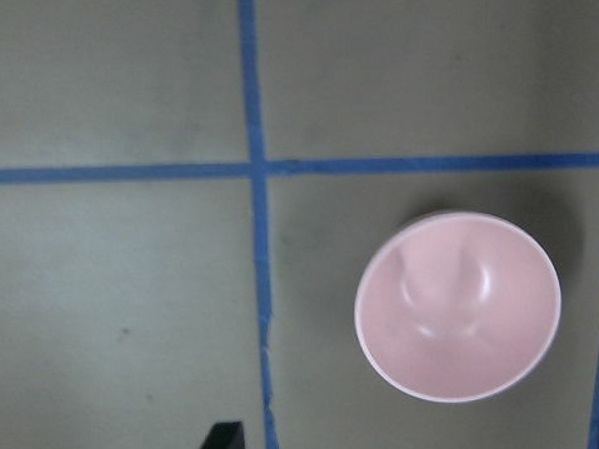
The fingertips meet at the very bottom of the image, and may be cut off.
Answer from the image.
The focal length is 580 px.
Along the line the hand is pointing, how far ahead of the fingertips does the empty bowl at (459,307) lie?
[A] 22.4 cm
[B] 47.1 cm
[A]

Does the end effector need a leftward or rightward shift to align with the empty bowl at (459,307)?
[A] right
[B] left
[A]

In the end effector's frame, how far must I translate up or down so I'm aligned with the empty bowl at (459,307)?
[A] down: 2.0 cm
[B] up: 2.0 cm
[A]

